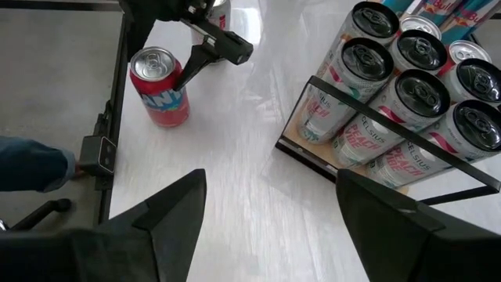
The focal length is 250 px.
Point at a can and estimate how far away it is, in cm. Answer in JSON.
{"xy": [160, 86], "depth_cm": 31.3}
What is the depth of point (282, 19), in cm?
55.3
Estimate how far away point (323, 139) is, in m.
0.36
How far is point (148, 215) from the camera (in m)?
0.07
